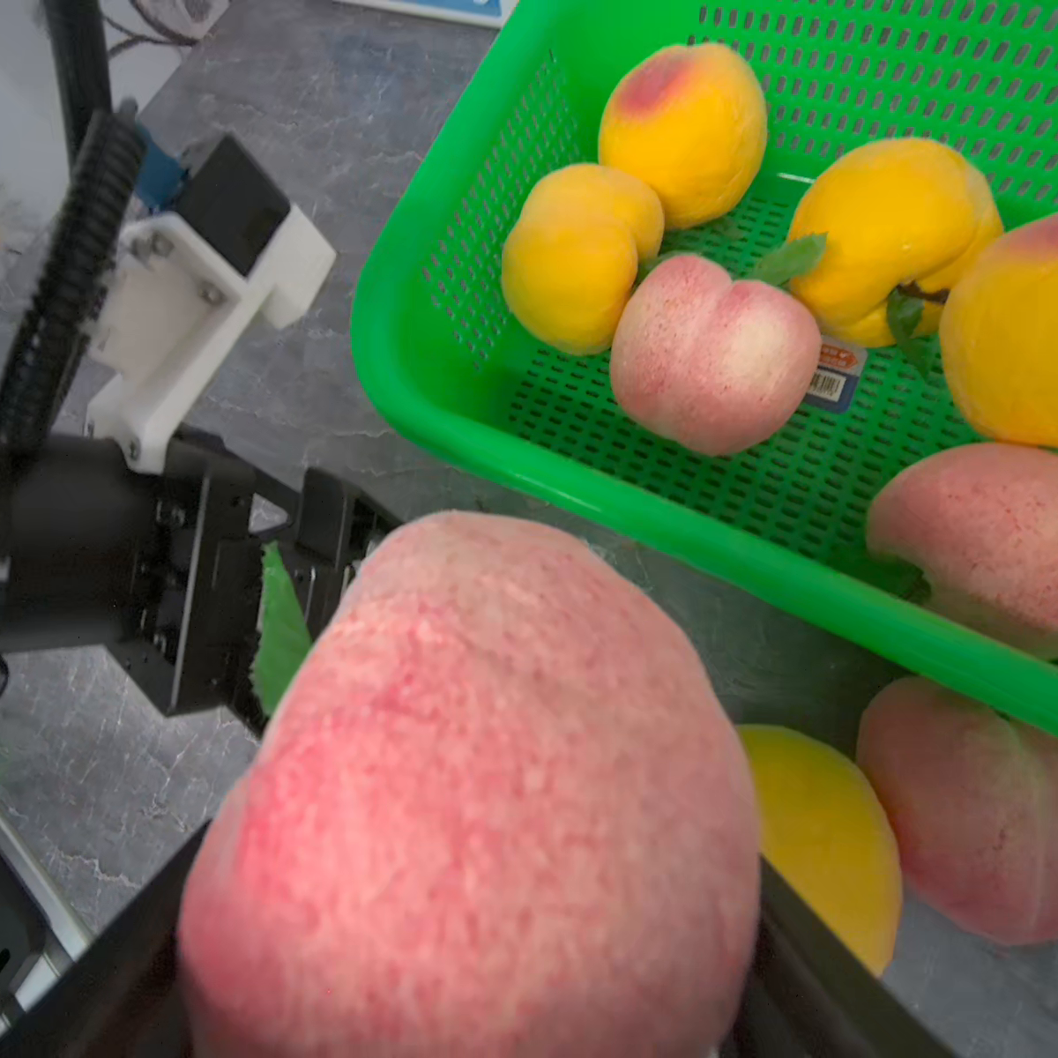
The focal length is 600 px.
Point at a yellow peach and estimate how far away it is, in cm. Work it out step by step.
Pixel: (683, 134)
Opposite edges: (631, 71), (749, 185)
Size in the image = √((749 - 631)² + (185 - 71)²) = 164 px
Actual size ≈ 7.4 cm
Depth = focal length × actual size / size in the image = 600 × 7.4 / 164 = 27.1 cm
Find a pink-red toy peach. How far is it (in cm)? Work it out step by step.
Pixel: (718, 343)
Opposite edges: (621, 318), (803, 399)
Size in the image = √((803 - 621)² + (399 - 318)²) = 199 px
Actual size ≈ 7.6 cm
Depth = focal length × actual size / size in the image = 600 × 7.6 / 199 = 22.9 cm
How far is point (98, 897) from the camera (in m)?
0.298
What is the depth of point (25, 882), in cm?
30.8
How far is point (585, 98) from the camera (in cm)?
31.0
